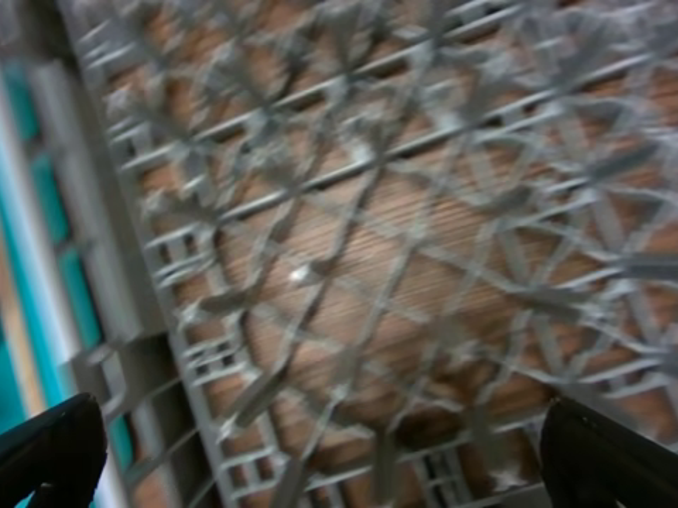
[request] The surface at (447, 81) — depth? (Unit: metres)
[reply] The camera is 0.27 m from the surface at (447, 81).
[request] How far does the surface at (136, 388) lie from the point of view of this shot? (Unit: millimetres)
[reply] It's 230 mm away.
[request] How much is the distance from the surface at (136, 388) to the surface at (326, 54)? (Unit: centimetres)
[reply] Close to 22 cm.
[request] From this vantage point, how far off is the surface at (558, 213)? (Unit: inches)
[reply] Depth: 10 in.
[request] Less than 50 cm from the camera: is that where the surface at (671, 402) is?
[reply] yes
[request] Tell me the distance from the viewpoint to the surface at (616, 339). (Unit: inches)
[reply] Its depth is about 10 in.
